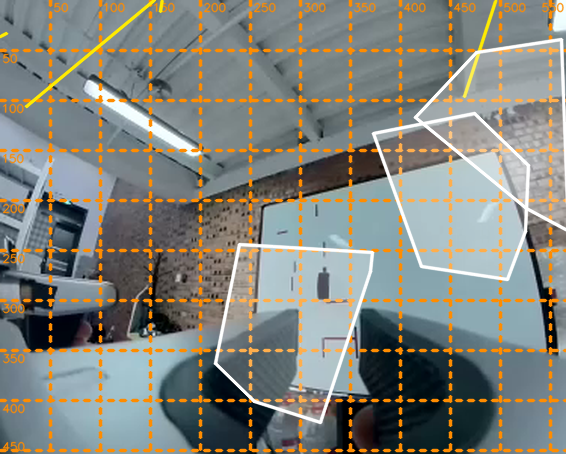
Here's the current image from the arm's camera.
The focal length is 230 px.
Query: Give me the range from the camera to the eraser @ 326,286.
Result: 95 centimeters
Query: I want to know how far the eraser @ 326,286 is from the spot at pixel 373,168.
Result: 121 centimeters
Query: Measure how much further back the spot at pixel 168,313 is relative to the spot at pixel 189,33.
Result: 149 centimeters
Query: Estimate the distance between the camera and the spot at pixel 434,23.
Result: 103 centimeters
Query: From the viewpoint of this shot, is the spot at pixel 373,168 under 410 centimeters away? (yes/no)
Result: yes
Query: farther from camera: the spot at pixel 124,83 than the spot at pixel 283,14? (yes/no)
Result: yes
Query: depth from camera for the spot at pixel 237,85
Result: 183 centimeters
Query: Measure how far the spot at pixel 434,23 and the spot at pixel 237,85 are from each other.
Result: 171 centimeters
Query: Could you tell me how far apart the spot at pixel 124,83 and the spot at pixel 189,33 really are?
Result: 96 centimeters
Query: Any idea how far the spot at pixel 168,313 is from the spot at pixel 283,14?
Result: 339 centimeters
